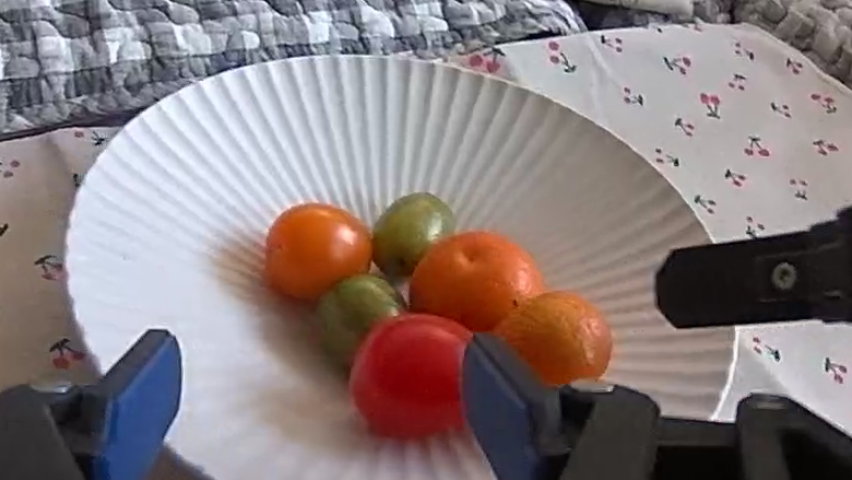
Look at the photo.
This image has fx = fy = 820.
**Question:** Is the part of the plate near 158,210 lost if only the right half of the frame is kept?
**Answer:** yes

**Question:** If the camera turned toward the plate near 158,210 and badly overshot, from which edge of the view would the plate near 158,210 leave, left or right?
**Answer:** right

